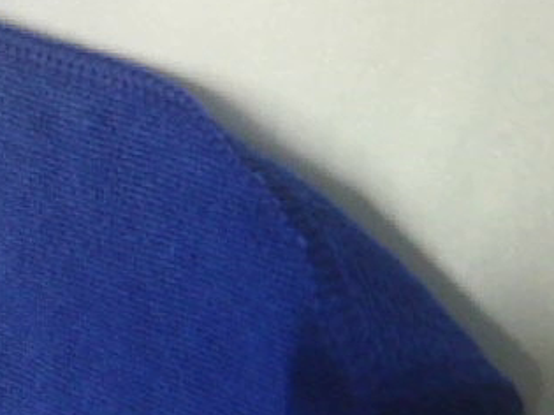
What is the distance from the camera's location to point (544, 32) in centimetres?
12.7

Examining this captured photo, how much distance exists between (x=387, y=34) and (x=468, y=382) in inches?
2.21

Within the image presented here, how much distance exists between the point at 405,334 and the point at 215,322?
37 millimetres

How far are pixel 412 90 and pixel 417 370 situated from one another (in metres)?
0.044

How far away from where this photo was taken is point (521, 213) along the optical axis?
131mm

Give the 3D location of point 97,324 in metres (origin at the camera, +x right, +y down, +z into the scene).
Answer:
(-0.033, 0.022, 0.168)

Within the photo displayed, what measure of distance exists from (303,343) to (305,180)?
0.090 ft

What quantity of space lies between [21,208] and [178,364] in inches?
1.77

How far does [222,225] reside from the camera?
0.152 meters

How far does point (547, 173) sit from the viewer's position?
5.05 inches

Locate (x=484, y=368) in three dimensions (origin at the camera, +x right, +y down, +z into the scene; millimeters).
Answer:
(32, 25, 132)

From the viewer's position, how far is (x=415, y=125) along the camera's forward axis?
13.8 cm

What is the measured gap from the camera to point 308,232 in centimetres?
13.6

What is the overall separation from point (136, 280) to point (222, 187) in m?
0.025

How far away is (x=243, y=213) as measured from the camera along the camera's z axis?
0.150 m

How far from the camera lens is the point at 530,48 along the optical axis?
0.129 m

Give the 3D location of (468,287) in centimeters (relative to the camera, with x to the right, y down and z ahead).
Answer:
(3.0, 1.3, 13.5)

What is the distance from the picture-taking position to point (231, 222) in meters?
0.151
